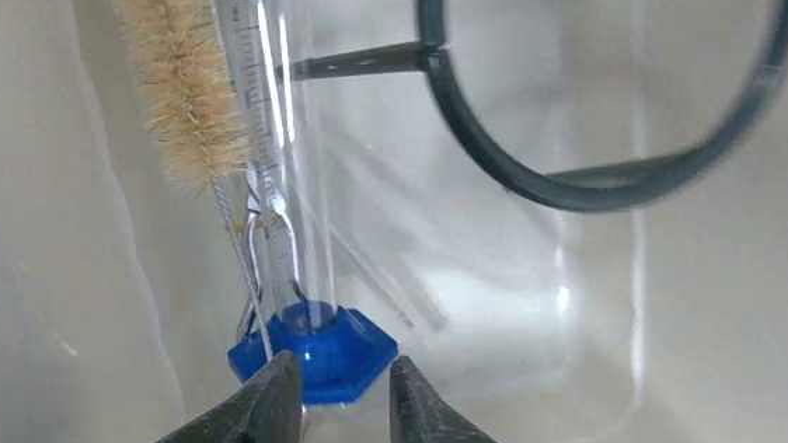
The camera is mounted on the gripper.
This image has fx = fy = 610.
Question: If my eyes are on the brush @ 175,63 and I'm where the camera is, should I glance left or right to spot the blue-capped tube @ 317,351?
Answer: Right.

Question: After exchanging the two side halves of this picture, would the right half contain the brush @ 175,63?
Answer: Yes.

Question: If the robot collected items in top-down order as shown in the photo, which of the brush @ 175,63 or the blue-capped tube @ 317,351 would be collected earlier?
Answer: The brush.

